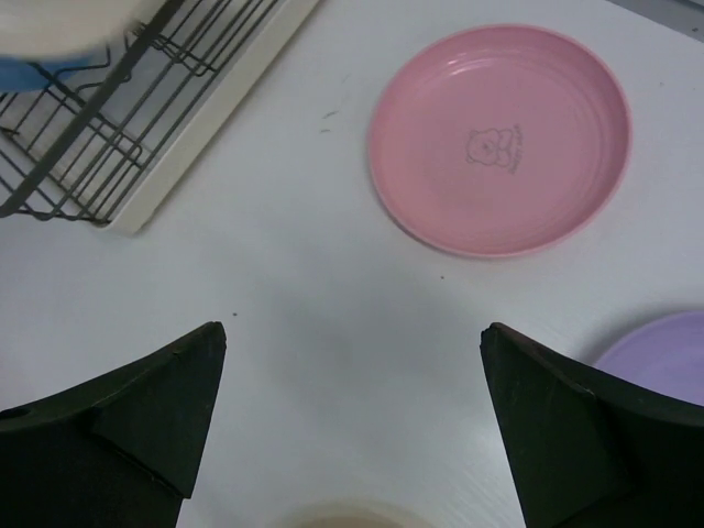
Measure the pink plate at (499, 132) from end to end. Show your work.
Real size ≈ 20.3 cm
Edges: (369, 141), (630, 141)
Apparent size = 630 - 369 = 261 px
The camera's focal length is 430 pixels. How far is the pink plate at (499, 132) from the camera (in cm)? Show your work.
Distance from the camera = focal length × real size / apparent size = 430 × 20.3 / 261 = 33.4 cm
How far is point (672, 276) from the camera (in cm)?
31.1
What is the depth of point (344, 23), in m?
0.43
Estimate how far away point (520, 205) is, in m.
0.34
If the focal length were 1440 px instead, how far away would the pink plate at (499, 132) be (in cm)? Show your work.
Distance from the camera = focal length × real size / apparent size = 1440 × 20.3 / 261 = 112.0 cm
